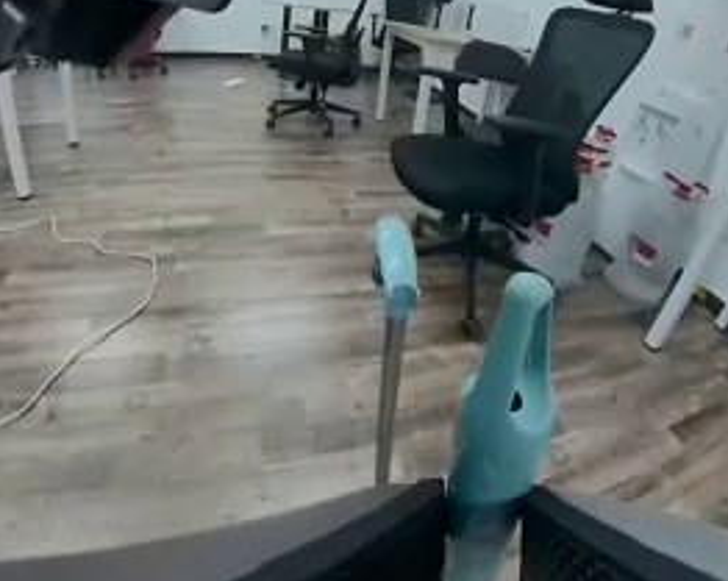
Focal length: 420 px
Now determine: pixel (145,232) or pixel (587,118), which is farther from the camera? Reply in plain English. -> It would be pixel (145,232).
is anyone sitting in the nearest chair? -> No, it's empty.
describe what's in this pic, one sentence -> A dark gripper holds a teal plastic piece next to a metal rod with a light blue end, in an office with black swivel chairs, white-legged tables and a loose pale cable on the floor.
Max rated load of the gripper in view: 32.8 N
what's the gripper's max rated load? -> 32.8 N
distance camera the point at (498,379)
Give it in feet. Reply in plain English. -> 0.3 ft, roughly.
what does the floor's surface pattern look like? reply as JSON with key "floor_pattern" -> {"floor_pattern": "wood-grain planks"}
